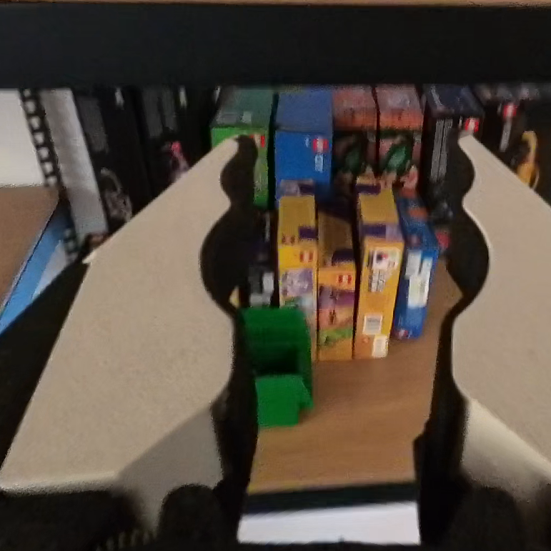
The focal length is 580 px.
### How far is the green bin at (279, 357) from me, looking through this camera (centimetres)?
It's roughly 75.9 centimetres from the lens.

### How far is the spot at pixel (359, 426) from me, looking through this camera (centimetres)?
It's roughly 70.8 centimetres from the lens.

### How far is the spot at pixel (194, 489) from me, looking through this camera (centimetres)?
It's roughly 6.8 centimetres from the lens.

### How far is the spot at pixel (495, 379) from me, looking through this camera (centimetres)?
It's roughly 7.3 centimetres from the lens.

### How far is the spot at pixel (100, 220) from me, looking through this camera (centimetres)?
It's roughly 117.8 centimetres from the lens.

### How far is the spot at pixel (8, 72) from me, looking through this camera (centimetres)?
It's roughly 35.3 centimetres from the lens.

